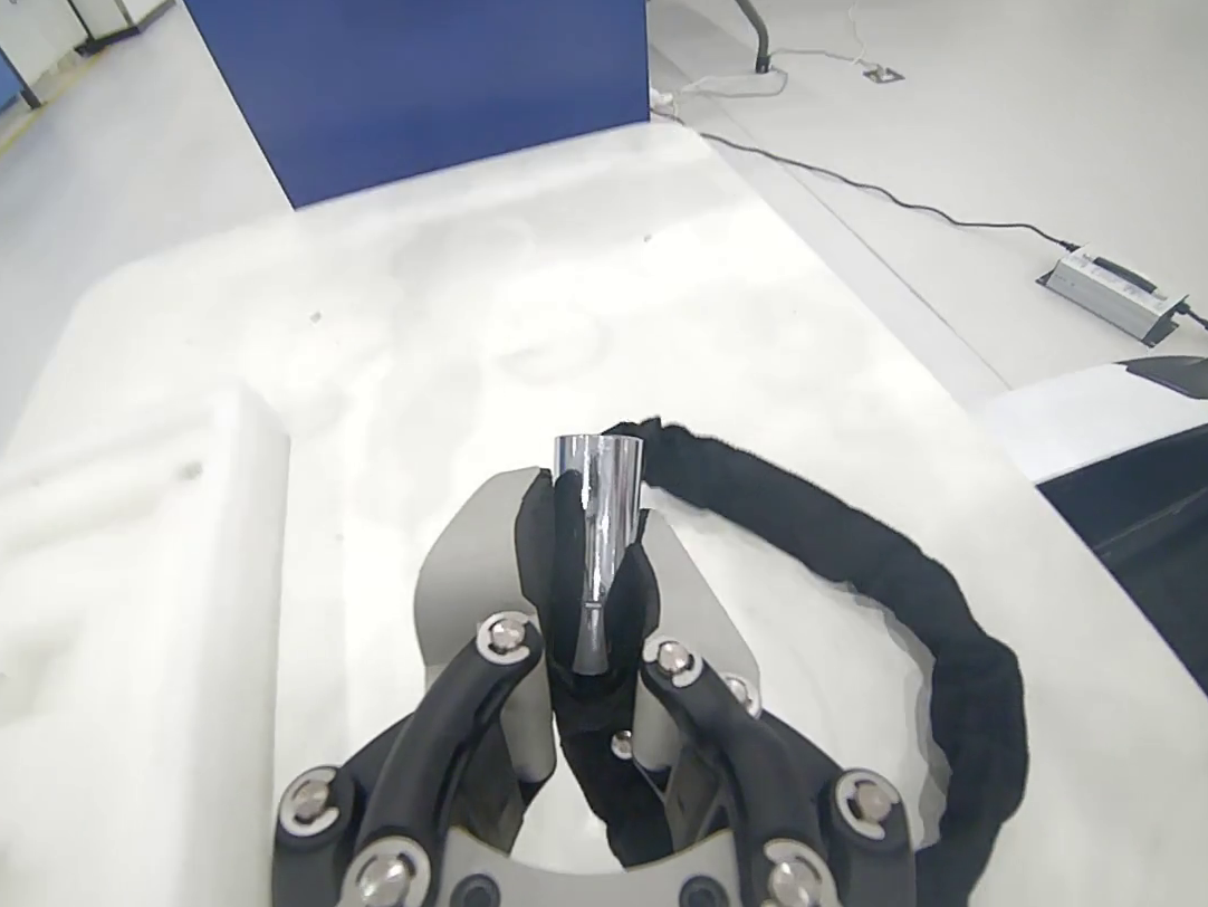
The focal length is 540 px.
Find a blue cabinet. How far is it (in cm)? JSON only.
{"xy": [418, 39], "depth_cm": 46.2}
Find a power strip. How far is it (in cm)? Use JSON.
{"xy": [1115, 283], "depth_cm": 109.1}
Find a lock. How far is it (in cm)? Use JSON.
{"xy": [598, 530], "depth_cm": 11.5}
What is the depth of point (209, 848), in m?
0.177
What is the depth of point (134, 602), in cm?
22.7
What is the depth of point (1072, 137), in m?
1.574
